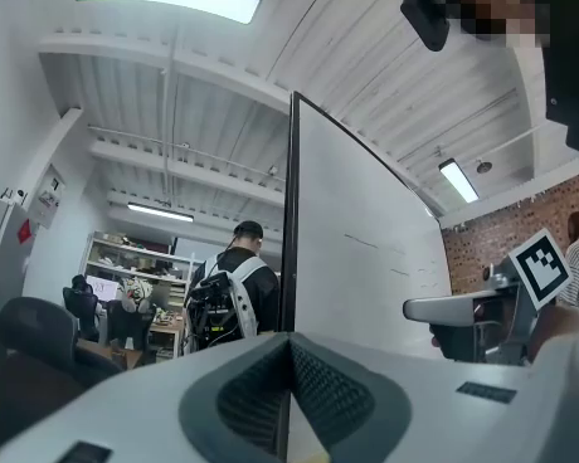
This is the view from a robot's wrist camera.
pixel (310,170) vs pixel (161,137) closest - pixel (310,170)
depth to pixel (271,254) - 4.6 metres
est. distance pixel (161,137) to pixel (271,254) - 3.3 metres
